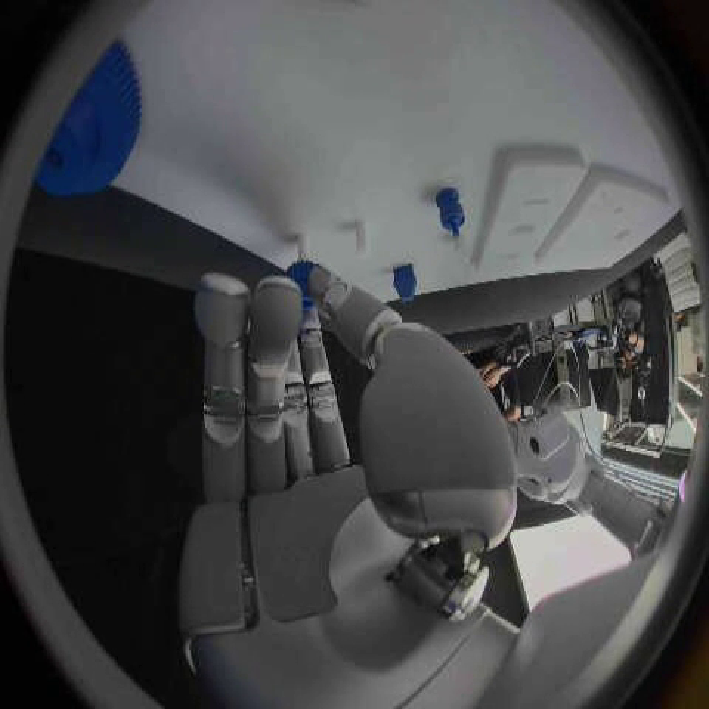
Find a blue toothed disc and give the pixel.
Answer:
(89, 124)

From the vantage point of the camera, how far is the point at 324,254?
14.8cm

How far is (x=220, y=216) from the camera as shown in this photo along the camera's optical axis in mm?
91

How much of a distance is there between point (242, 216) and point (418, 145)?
0.319ft

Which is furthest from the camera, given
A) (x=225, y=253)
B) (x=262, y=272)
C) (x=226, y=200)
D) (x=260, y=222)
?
(x=262, y=272)

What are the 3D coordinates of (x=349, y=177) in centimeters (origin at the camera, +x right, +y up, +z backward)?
(0.0, 6.9, -8.4)

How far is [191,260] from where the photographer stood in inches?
5.20

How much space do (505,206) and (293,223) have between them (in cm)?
12.9

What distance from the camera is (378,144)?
0.067 meters

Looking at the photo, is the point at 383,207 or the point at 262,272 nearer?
the point at 383,207

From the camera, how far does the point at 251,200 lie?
0.086 metres

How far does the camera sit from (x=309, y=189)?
88 mm

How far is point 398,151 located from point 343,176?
0.092 ft

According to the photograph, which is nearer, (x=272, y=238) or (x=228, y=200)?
(x=228, y=200)

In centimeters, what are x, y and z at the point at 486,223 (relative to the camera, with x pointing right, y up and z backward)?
(9.4, 7.1, -10.6)

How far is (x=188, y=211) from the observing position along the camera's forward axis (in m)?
0.079

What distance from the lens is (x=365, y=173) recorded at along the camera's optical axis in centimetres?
8.2

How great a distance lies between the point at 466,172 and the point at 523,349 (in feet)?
4.349
